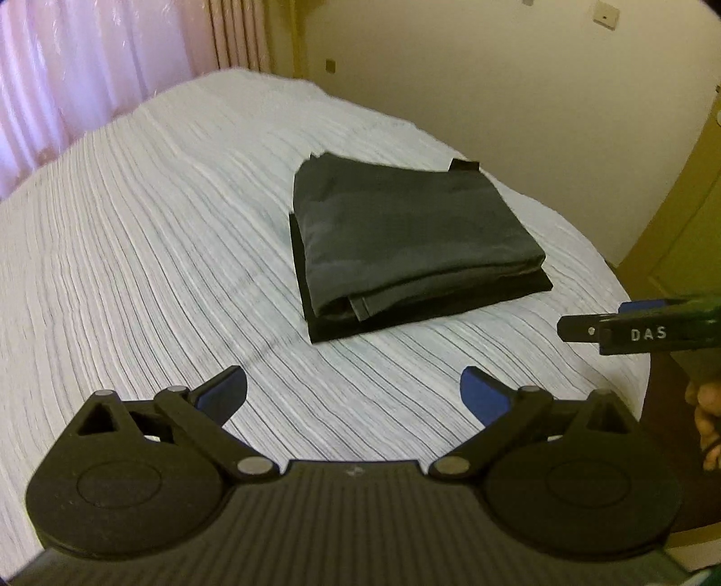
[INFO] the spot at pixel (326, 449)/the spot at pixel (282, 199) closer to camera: spot at pixel (326, 449)
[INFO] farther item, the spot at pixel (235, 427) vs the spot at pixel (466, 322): spot at pixel (466, 322)
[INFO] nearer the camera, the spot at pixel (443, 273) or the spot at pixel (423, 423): spot at pixel (423, 423)
